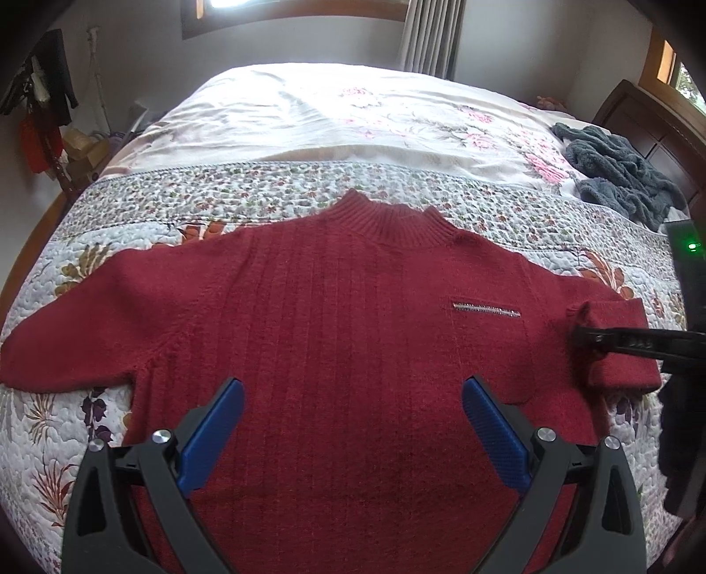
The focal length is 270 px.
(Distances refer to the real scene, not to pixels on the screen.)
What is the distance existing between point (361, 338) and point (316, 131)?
1.536 ft

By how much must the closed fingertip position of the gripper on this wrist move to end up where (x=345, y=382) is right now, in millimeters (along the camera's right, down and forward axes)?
(-6, 28, 72)

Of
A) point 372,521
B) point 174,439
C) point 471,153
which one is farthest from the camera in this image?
point 471,153

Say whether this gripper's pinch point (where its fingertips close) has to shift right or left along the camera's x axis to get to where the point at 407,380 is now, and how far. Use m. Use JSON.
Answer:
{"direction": "right", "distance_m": 0.044}

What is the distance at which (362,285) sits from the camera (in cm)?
25.7

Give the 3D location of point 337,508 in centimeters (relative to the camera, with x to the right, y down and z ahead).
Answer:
(-1.1, 14.4, 14.7)

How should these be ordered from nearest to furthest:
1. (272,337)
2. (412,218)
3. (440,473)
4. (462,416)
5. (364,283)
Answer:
(440,473), (462,416), (272,337), (364,283), (412,218)

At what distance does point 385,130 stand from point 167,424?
605 millimetres

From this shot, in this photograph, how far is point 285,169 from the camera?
0.392 metres

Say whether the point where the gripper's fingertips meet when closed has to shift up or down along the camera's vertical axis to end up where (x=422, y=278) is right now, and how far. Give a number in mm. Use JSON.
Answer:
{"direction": "up", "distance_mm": 57}

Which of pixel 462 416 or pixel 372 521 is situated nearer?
pixel 372 521

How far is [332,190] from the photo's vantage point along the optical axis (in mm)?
357

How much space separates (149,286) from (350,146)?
380mm

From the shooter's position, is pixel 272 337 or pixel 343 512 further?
pixel 272 337

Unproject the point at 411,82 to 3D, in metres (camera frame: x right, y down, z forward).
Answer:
(0.215, -0.803, 0.746)

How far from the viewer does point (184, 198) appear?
1.083 ft

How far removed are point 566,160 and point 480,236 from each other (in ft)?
2.109

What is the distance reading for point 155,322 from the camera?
7.90 inches

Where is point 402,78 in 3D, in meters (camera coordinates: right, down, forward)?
(0.190, -0.853, 0.772)

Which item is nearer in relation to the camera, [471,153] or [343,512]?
[343,512]

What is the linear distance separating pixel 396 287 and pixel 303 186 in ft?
0.716

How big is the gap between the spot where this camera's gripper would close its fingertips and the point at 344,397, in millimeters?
75

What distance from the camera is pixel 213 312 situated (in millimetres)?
223

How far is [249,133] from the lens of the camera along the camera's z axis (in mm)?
480

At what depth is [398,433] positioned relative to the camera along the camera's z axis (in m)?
0.182

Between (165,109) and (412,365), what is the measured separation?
2165mm

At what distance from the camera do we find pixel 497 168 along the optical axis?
450mm
